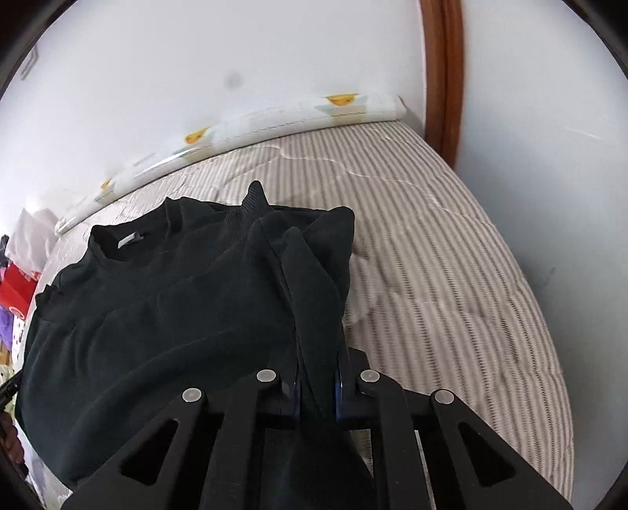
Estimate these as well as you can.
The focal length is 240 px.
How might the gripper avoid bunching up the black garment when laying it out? Hold it by an edge and spread it gently
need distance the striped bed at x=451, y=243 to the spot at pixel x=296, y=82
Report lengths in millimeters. 350 mm
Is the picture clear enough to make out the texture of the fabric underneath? Yes, the light is soft and even, and the ribbed stripes are clearly visible.
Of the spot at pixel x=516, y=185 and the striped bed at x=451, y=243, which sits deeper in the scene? the spot at pixel x=516, y=185
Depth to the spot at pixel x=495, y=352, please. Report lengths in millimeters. 114 mm
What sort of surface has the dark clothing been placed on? A striped, quilted bed or mattress cover
